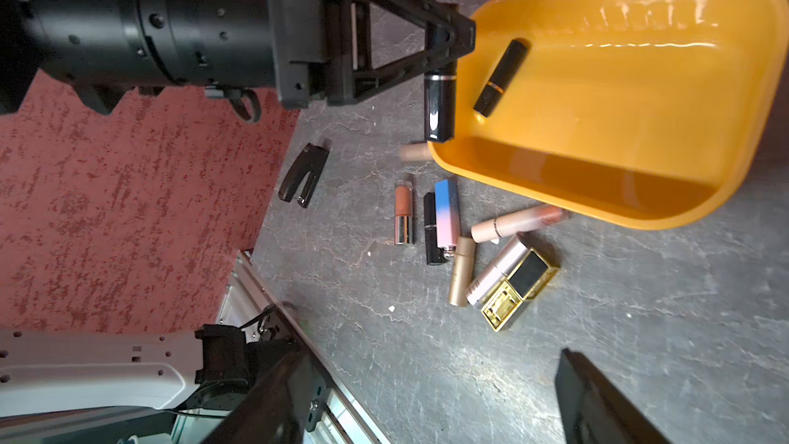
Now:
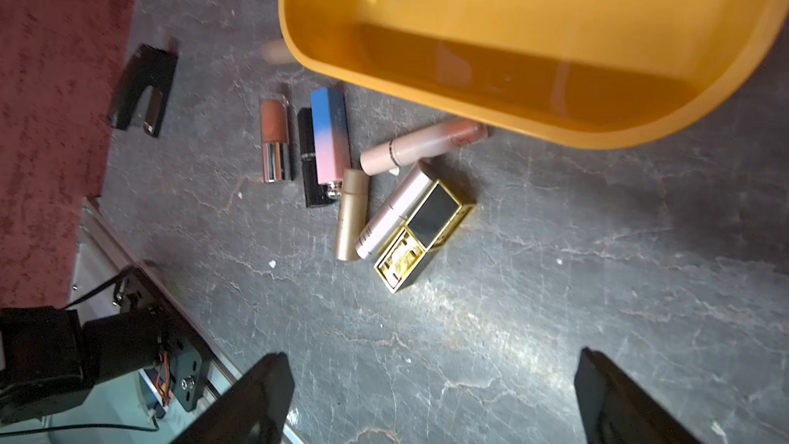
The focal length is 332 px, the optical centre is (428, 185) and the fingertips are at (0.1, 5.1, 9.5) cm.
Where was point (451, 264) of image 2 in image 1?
[541, 314]
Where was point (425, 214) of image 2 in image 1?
[522, 273]
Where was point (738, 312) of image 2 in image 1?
[777, 361]
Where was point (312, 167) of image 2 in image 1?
[433, 235]
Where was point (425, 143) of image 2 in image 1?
[522, 221]
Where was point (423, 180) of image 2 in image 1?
[520, 247]
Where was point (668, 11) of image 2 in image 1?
[698, 139]
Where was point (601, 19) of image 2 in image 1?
[652, 143]
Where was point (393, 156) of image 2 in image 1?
[496, 229]
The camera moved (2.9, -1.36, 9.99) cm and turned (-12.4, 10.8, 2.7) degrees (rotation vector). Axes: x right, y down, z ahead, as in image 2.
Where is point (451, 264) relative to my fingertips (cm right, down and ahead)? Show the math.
Same point in image 1: (541, 314)
Lens distortion: small, but non-square pixels can throw off triangulation
Depth ≈ 22.4 cm
Right of the camera ≈ 1.6 cm
Down from the camera ≈ 5.0 cm
Offset = (right, down, depth) - fingertips = (1.6, 5.0, 22.4) - (0.1, 5.1, 9.5) = (1.5, -0.1, 12.9) cm
Between the fingers? no
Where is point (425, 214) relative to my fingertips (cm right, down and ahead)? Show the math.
Same point in image 1: (522, 273)
Lens distortion: small
Without the rotation = (522, 273) rotated by (12.4, -10.8, -2.7) degrees = (457, 195)
Parallax in x = 457 - 425 = 32 px
Pixels from centre = 457 - 428 = 29 px
Depth = (focal length · move right - pixels from centre · move ahead) / parallax = (332 · 2.9 - 29 · 9.99) / 32 = (962.8 - 289.71) / 32 = 673.09 / 32 = 21.0 cm
Right of the camera = (x - centre x) · depth / focal length = (425 - 428) · 21.0 / 332 = -0.2 cm
Down from the camera = (y - centre y) · depth / focal length = (214 - 185) · 21.0 / 332 = 1.8 cm
Offset = (right, down, depth) - fingertips = (-0.2, 1.8, 21.0) - (0.1, 5.1, 9.5) = (-0.3, -3.3, 11.5) cm
Between the fingers? no
